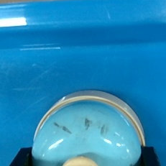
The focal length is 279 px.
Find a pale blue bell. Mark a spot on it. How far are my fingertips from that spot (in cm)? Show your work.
Where the fingertips would meet: pixel (86, 159), depth ~ 16.4 cm
Pale blue bell: pixel (87, 154), depth ~ 12.9 cm
Forward = object depth - fingertip depth = 12.9 - 16.4 = -3.5 cm
Right of the fingertips ~ 0.3 cm
Down from the fingertips ~ -1.5 cm
Total distance = sqrt(forward**2 + right**2 + down**2) = sqrt((-3.5)**2 + 0.3**2 + (-1.5)**2) = 3.8 cm
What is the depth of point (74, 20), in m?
0.13
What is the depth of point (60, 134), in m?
0.13
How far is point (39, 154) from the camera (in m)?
0.14
